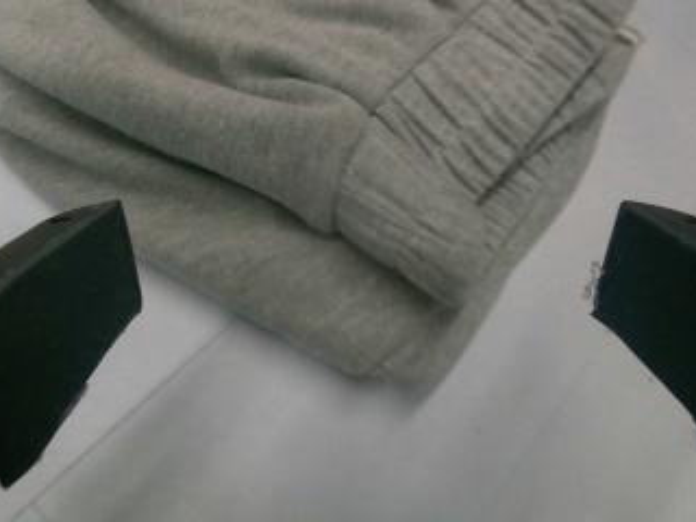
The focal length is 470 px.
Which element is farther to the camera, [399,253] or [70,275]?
[399,253]

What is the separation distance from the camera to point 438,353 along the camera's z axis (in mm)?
151

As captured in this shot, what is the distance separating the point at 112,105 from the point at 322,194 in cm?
6.5

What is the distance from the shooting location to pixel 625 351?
6.39 inches

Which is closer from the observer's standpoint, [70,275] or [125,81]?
[70,275]

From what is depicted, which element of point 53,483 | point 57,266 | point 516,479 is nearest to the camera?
point 57,266

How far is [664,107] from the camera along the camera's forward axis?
206 millimetres

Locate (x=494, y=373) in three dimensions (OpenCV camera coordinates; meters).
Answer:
(0.047, 0.036, 0.151)

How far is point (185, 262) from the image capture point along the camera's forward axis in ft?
0.446

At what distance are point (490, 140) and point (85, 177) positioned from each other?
125 mm

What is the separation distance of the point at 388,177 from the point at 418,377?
0.056 meters

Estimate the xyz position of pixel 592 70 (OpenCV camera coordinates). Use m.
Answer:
(0.089, -0.069, 0.173)

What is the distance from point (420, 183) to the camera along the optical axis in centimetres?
12.1

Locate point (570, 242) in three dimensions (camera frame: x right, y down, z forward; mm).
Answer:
(81, -7, 174)

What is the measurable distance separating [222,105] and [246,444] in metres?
0.093

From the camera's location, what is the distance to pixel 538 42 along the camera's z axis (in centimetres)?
15.4

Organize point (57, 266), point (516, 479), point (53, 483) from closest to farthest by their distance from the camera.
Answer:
point (57, 266)
point (53, 483)
point (516, 479)

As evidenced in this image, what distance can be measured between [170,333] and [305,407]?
4.6cm

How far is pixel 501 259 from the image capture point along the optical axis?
16.6cm

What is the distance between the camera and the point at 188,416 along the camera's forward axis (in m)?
0.131

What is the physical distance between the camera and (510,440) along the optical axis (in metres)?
0.145

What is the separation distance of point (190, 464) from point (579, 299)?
13.6 cm

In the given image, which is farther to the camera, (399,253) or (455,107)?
(455,107)
